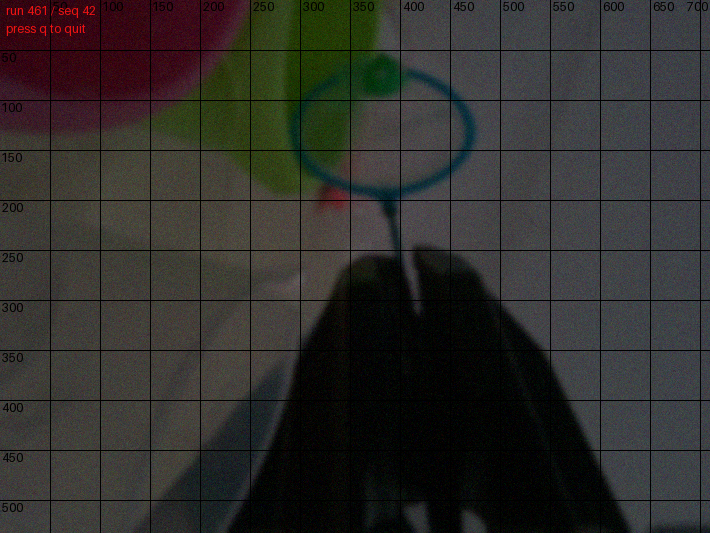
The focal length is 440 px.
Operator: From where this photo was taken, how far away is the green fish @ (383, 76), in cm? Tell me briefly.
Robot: Looks like 18.0 cm.
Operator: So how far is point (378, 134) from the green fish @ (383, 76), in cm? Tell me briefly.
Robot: ~2.5 cm
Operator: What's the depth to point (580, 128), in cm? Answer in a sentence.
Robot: That's 60.7 cm.
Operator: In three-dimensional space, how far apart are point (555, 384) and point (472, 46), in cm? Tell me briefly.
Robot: Somewhere around 65.1 cm.
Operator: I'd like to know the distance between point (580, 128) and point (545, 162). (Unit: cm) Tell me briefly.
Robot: Roughly 6.4 cm in a straight line.
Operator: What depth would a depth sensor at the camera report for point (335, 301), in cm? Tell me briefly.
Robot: Somewhere near 7.2 cm.
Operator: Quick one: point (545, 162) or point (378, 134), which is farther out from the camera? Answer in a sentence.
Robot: I think point (545, 162).
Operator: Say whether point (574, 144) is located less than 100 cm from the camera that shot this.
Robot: Yes
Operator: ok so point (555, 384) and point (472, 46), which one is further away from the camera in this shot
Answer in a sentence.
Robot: Point (472, 46) is further away.
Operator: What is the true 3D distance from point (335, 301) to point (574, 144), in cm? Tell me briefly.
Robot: Approximately 65.2 cm.
